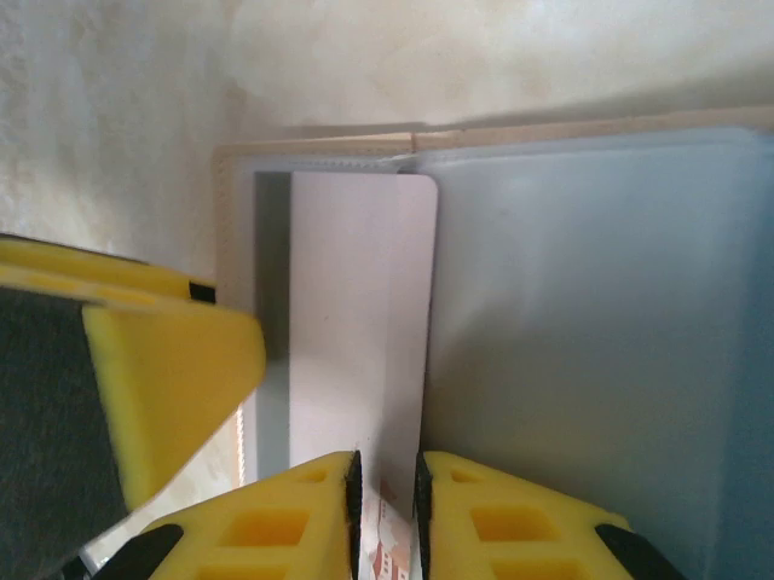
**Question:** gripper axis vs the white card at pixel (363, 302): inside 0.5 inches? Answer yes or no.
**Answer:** no

